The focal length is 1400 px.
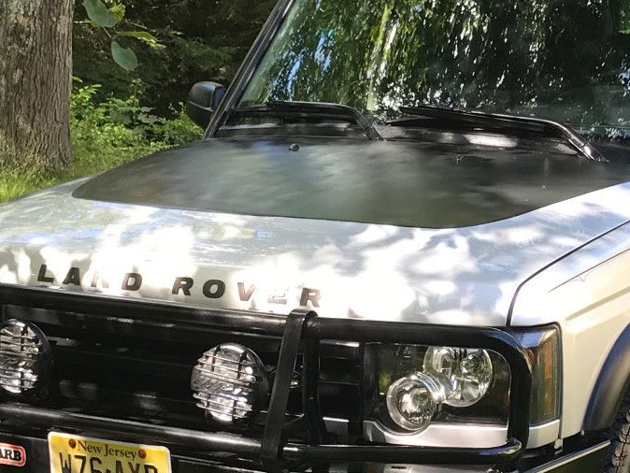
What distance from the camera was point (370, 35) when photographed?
188 inches

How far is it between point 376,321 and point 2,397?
1049 millimetres

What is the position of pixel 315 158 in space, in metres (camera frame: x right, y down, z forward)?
(0.00, -0.24, 4.30)

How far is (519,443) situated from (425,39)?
187cm

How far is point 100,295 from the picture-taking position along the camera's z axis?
347cm

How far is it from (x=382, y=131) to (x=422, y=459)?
5.18 feet

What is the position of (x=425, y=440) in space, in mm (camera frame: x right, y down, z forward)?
(259, 477, 3267)

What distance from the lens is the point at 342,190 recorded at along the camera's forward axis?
3858 mm

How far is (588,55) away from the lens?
14.4ft

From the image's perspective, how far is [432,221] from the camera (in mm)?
3541

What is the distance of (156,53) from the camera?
2256 cm

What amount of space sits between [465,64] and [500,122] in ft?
1.03

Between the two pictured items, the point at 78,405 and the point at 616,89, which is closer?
the point at 78,405

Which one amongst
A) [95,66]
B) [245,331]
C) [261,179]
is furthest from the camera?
[95,66]

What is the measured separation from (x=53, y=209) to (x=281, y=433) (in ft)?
3.85

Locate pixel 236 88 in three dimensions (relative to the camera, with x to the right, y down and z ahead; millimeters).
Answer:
(-271, -521, 4982)

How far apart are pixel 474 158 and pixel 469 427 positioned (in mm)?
1145

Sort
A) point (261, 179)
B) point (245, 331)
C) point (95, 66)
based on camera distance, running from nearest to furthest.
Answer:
point (245, 331)
point (261, 179)
point (95, 66)

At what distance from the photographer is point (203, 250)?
350cm

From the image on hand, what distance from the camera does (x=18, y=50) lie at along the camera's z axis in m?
11.5

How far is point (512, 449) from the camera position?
3166 millimetres

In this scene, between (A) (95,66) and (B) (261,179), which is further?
(A) (95,66)

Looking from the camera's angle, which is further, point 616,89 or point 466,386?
point 616,89
